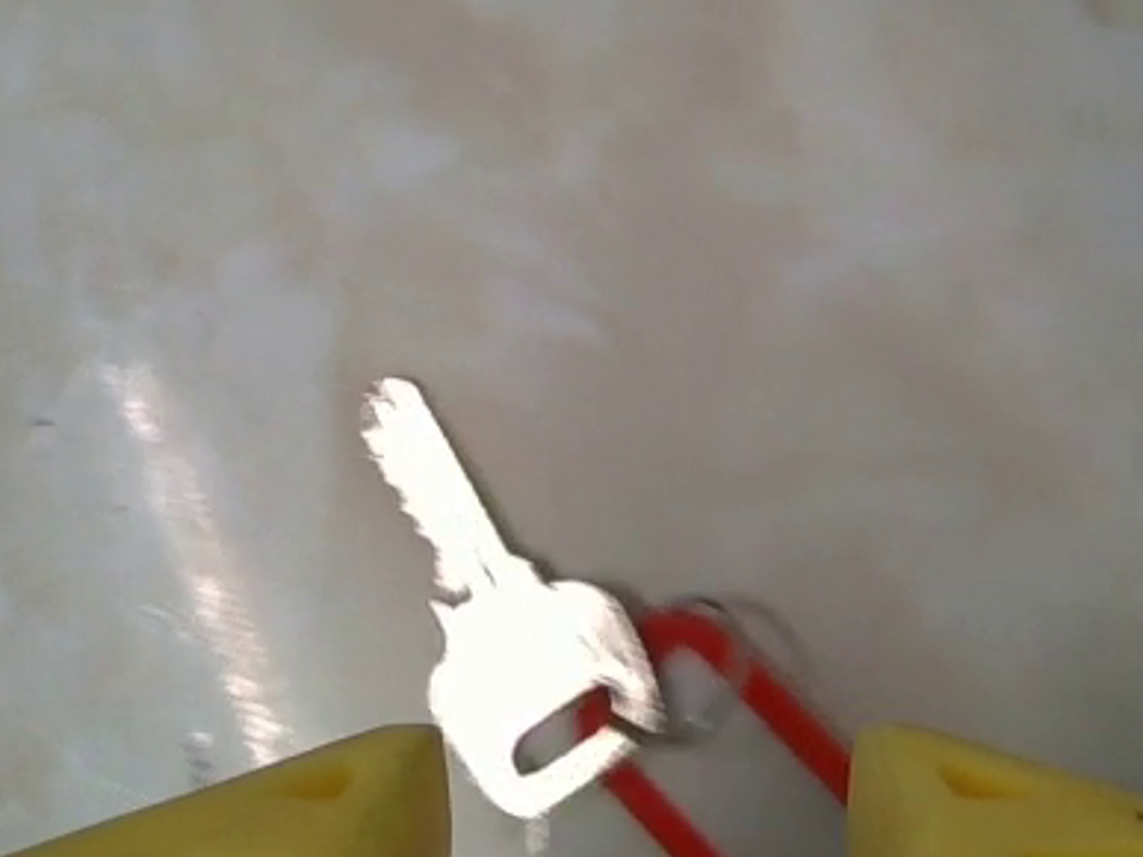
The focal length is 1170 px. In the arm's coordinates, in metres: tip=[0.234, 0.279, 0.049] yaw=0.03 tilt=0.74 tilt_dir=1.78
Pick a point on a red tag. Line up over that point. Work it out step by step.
Red tag: at (730, 790)
Spot straight below the gripper: (702, 751)
Offset right in the picture ≈ 0.003 m
Offset up in the picture ≈ -0.004 m
Picture right, in the arm's axes = (cos(yaw), sin(yaw)) = (cos(0.03), sin(0.03)) = (1.000, 0.030)
Picture up, in the arm's axes = (-sin(yaw), cos(yaw)) = (-0.030, 1.000)
Move = offset right × picture right + offset up × picture up = 0.003 × (1.000, 0.030) + (-0.004) × (-0.030, 1.000) = (0.003, -0.004) m
Goal = tip + move = (0.234, 0.279) + (0.003, -0.004) = (0.237, 0.275) m
Distance to move = √(0.003² + (-0.004)²) = 0.005 m
Lined up before the move (within 0.02 m)? 0.005 < 0.02, so yes
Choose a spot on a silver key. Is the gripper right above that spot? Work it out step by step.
Silver key: at (488, 616)
Spot straight below the gripper: (702, 751)
Offset right in the picture ≈ -0.026 m
Offset up in the picture ≈ 0.015 m
Picture right, in the arm's axes = (cos(yaw), sin(yaw)) = (cos(0.03), sin(0.03)) = (1.000, 0.030)
Picture up, in the arm's axes = (-sin(yaw), cos(yaw)) = (-0.030, 1.000)
Move = offset right × picture right + offset up × picture up = -0.026 × (1.000, 0.030) + 0.015 × (-0.030, 1.000) = (-0.026, 0.014) m
Goal = tip + move = (0.234, 0.279) + (-0.026, 0.014) = (0.208, 0.293) m
Distance to move = √((-0.026)² + 0.014²) = 0.030 m
Lined up (within 0.02 m)? 0.030 ≥ 0.02, so no
